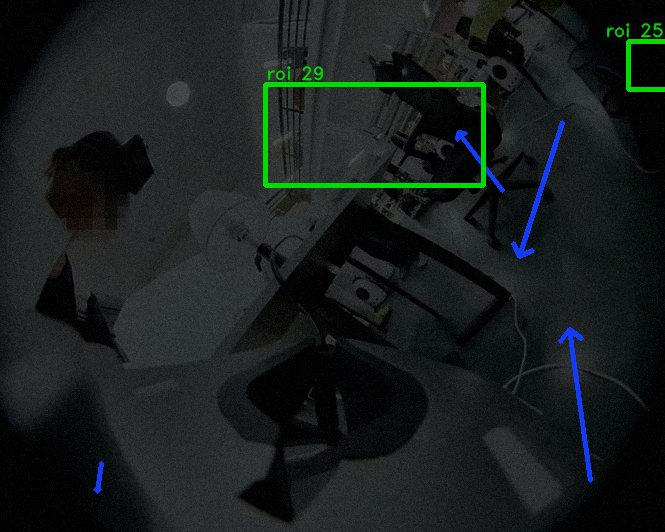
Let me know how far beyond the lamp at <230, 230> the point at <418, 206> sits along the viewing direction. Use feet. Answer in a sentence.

Depth difference is 6 feet.

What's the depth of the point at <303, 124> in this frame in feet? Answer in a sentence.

That's 8 feet.

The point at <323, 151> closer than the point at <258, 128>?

Yes

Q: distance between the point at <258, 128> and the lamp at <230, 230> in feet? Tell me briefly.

roughly 20 feet

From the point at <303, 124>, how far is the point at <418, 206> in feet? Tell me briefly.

Around 9 feet.

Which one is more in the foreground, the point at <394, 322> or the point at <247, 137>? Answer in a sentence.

That's the point at <394, 322>.

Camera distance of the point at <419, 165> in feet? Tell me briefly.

Estimated at 7 feet.

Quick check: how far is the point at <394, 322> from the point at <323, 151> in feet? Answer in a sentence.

The distance is about 12 feet.

